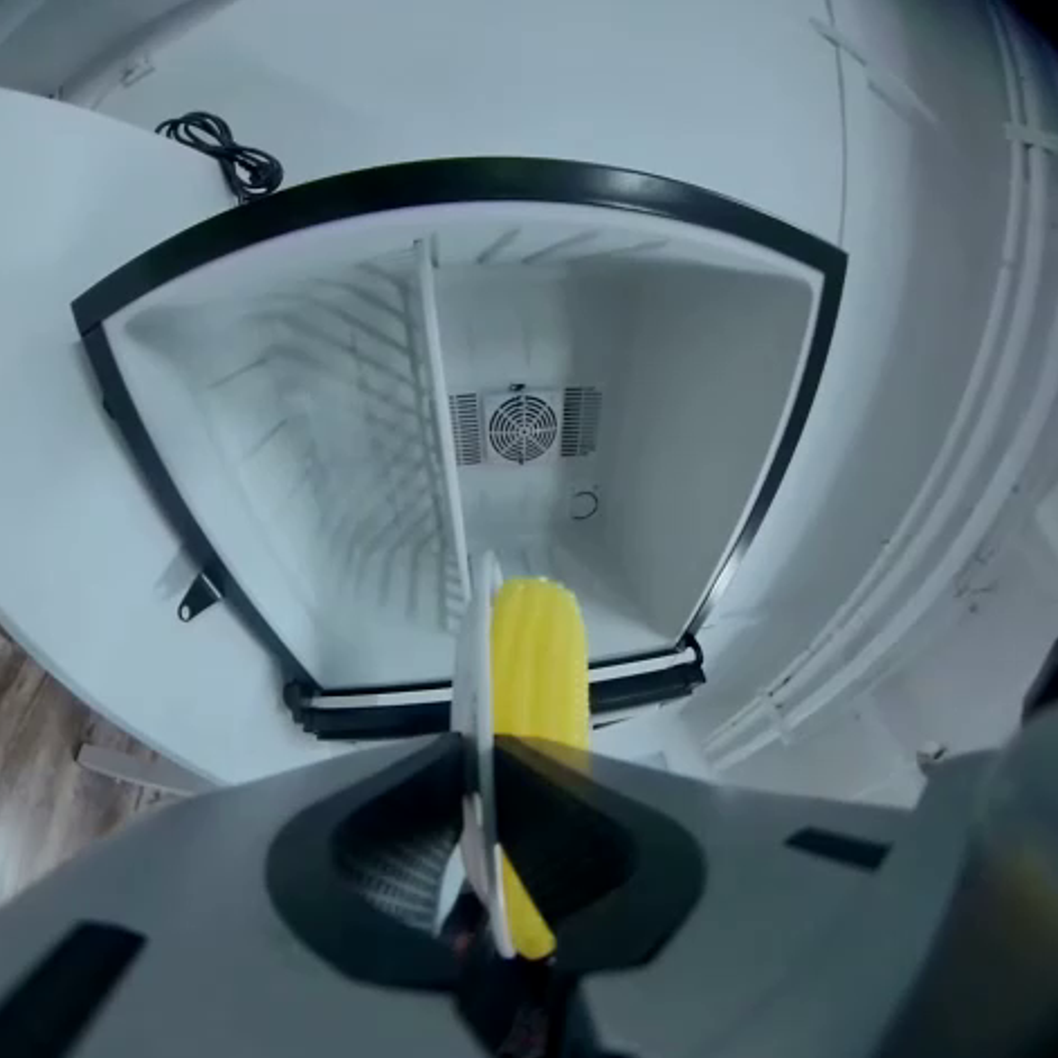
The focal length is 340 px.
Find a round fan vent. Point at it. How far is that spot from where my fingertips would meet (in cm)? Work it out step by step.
Where the fingertips would meet: pixel (510, 727), depth ≈ 11.0 cm
Round fan vent: pixel (522, 425), depth ≈ 37.4 cm
Forward = object depth − fingertip depth = 37.4 − 11.0 = 26.4 cm
Right of the fingertips ≈ 3.3 cm
Down from the fingertips ≈ -22.4 cm
Distance = √(forward² + right² + down²) = √(26.4² + 3.3² + (-22.4)²) = 34.8 cm
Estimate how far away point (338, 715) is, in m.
0.341
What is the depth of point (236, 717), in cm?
25.3
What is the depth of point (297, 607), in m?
0.305
